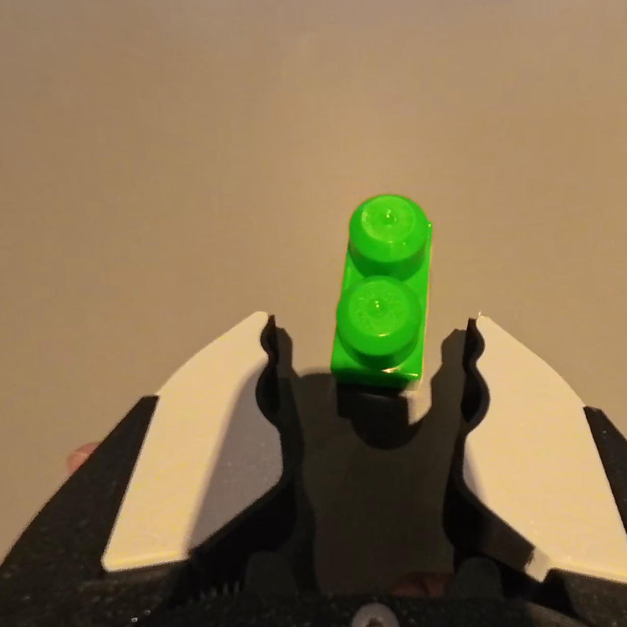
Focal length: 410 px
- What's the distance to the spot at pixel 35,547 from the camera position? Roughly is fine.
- About 0.07 metres
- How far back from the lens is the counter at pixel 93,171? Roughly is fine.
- About 0.22 metres
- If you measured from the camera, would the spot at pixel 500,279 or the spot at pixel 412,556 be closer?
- The spot at pixel 412,556
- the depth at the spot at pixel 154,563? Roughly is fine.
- About 0.06 metres
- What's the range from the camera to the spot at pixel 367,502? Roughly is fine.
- About 0.14 metres
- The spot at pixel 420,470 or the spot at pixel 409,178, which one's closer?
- The spot at pixel 420,470
